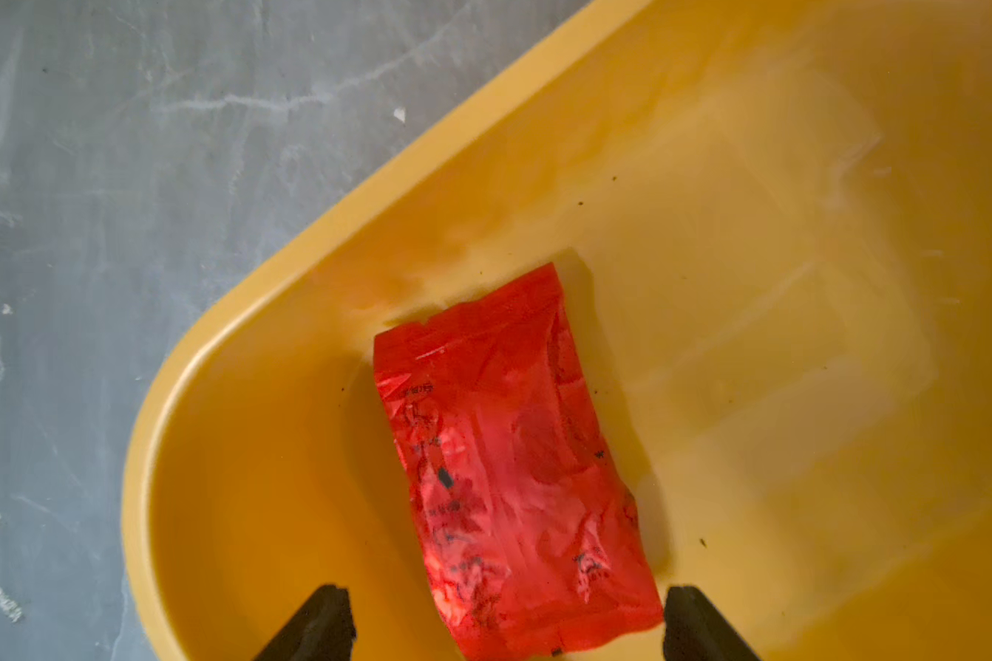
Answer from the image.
What gripper opening do I need for the red bag?
Answer:
5.3 cm
What is the depth value of the red bag?
Answer:
12.3 cm
